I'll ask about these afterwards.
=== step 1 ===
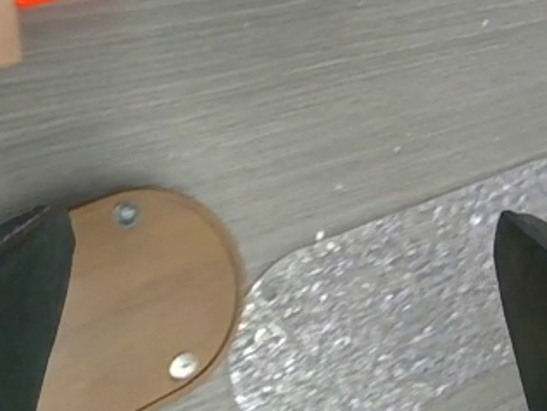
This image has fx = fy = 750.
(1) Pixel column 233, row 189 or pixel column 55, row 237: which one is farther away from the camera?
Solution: Pixel column 233, row 189.
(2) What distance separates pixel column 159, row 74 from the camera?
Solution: ~0.362m.
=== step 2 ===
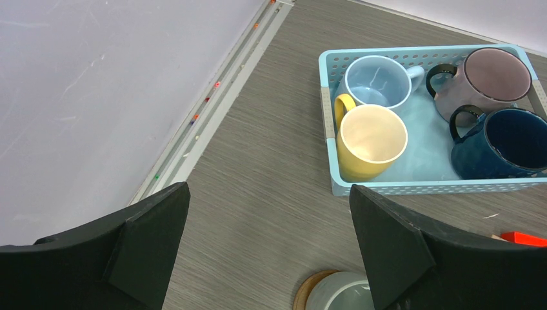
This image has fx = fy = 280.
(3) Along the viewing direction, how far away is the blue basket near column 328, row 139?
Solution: ~0.352m.
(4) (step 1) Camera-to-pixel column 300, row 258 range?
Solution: ~0.407m.
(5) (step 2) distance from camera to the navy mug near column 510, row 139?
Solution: ~0.387m.
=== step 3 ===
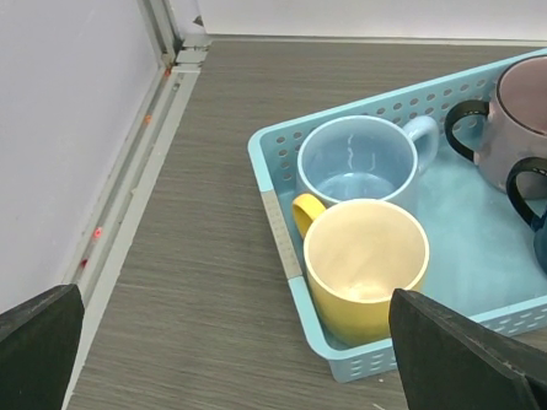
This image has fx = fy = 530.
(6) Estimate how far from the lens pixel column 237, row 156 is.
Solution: ~0.549m.
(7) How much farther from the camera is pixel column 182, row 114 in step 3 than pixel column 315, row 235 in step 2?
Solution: 0.206m.
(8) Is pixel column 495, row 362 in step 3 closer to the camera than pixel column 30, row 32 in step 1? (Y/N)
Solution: Y.
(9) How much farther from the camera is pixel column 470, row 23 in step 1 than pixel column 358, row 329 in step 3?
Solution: 0.091m.
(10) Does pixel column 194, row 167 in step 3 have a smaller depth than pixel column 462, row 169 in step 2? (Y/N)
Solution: N.
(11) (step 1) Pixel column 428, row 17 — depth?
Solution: ~0.435m.
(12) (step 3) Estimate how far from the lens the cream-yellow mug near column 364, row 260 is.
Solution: ~0.388m.
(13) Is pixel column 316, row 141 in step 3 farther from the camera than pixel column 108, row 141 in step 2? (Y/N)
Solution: Y.
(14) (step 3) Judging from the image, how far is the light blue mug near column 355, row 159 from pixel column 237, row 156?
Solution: ~0.143m.
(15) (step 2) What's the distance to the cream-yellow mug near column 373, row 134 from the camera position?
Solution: ~0.344m.
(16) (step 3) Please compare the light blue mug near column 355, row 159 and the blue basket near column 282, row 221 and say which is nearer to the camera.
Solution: The blue basket.
